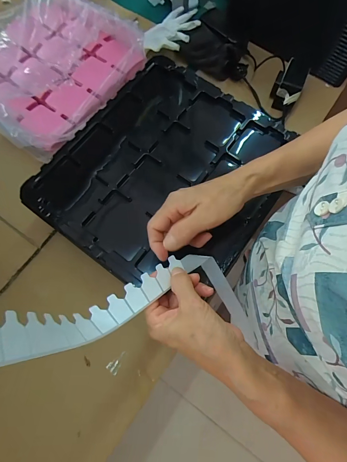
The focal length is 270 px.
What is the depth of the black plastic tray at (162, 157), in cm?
45.2
